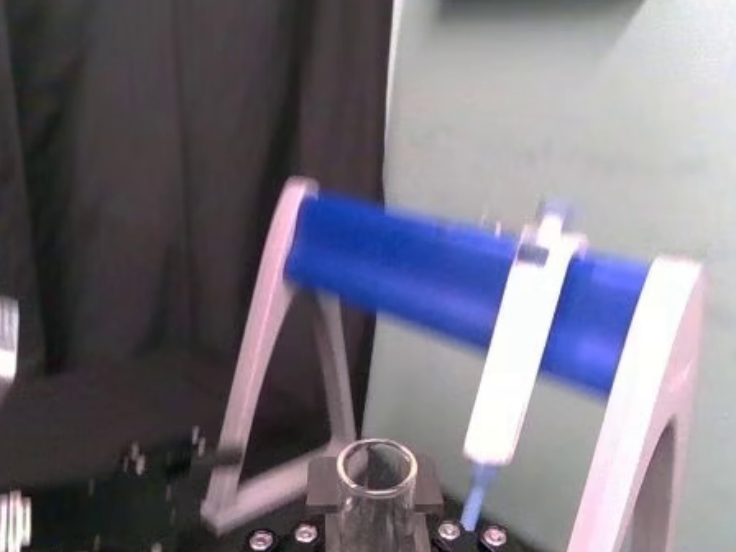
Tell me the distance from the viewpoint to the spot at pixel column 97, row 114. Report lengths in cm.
71.2 centimeters.

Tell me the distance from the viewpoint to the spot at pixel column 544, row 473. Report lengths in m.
0.893 meters.

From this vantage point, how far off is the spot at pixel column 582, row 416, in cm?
83.3 centimeters.

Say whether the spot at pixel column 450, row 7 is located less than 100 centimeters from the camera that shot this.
Yes.

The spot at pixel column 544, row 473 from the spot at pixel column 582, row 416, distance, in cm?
11.3 centimeters.

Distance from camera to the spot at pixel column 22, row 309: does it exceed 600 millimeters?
Yes.

